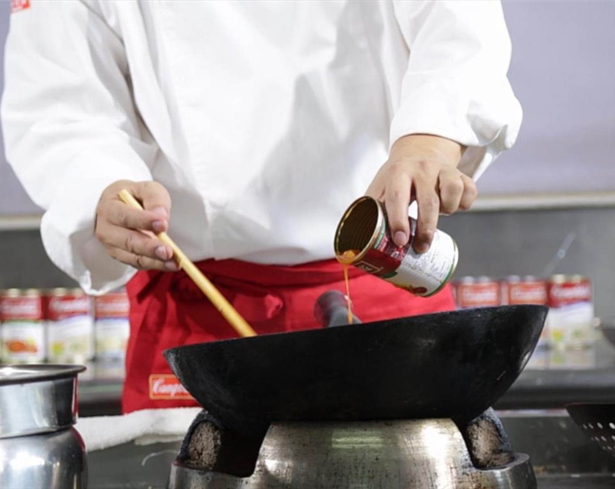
more distant: the red apron or the black cast iron wok:
red apron
dist the red apron at x=254, y=301 to the black cast iron wok at x=364, y=370 (feet):
2.0
the white cloth towel camera distance (feet):
5.5
